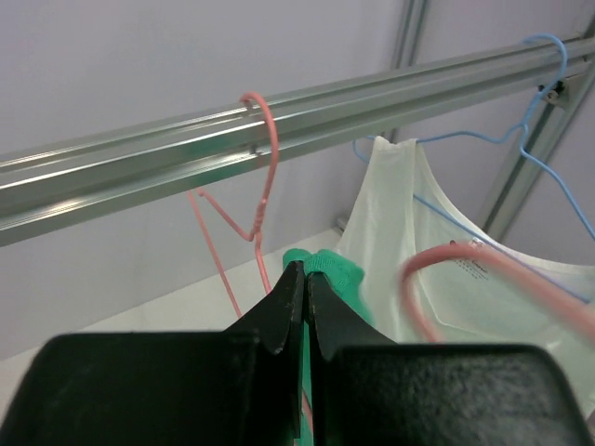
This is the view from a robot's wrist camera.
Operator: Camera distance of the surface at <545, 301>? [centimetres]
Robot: 39.6 cm.
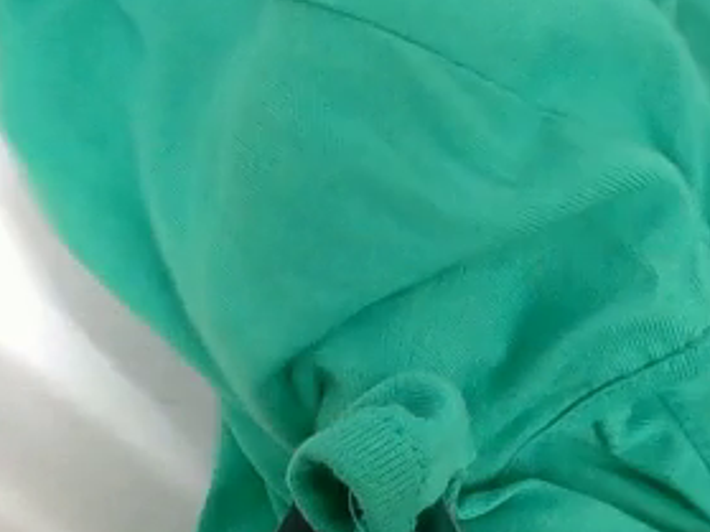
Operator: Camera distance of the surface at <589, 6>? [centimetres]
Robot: 17.9 cm.
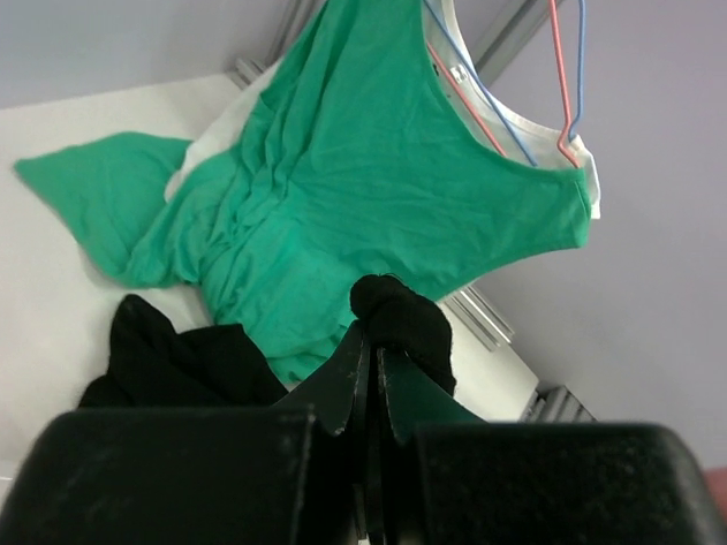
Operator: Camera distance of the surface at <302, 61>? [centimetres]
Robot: 51.5 cm.
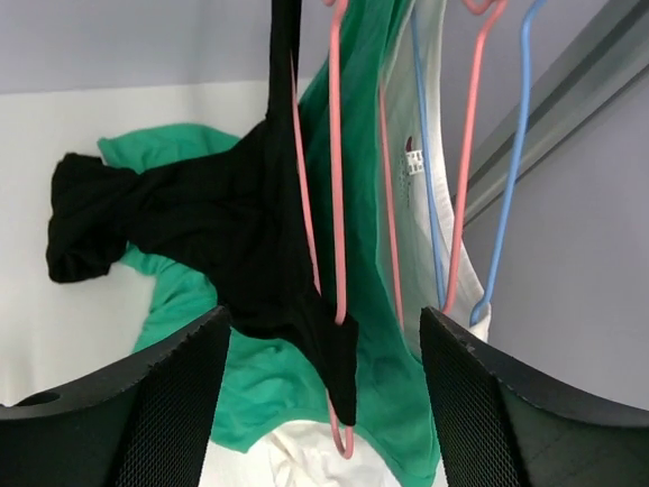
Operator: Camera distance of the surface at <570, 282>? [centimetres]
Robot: 39.6 cm.
